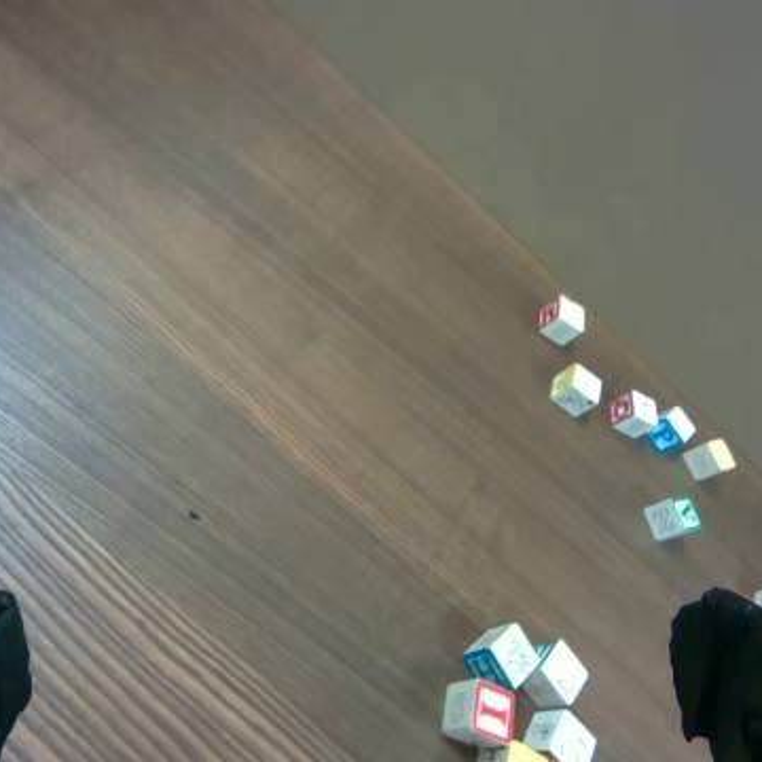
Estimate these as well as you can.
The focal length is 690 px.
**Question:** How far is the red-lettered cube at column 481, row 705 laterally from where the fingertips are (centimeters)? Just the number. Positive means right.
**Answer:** 6.8

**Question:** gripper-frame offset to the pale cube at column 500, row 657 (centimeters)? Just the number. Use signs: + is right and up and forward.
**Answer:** 8.3, -26.2, 23.1

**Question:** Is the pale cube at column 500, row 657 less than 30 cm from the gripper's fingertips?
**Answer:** no

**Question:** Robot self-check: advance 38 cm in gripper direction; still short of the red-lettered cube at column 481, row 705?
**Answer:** no

